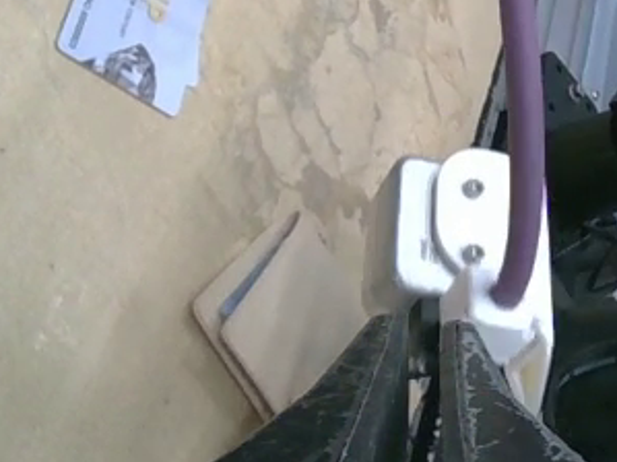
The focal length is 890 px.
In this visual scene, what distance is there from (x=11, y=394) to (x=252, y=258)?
0.12 meters

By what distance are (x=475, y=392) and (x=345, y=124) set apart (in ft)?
1.15

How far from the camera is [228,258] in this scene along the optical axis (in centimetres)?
37.3

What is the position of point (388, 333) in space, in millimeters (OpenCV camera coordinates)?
(12, 15, 132)

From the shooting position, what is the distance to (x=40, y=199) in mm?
323

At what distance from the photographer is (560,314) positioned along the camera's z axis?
0.940ft

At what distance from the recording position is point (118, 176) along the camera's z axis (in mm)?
347

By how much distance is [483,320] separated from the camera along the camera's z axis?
21.2cm

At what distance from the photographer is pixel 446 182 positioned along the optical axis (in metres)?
0.23

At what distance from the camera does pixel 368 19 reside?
1.580 ft

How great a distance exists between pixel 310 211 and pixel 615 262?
0.27m

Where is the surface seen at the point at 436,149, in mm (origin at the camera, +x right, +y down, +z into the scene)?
(73, -46, 496)

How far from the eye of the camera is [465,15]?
1.825 feet

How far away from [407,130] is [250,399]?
0.608ft

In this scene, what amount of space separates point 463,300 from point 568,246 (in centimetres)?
36.1

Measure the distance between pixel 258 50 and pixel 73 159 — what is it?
117 mm

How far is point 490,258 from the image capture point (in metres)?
0.22

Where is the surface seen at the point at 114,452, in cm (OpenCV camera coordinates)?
(-6.3, 7.4, 31.9)
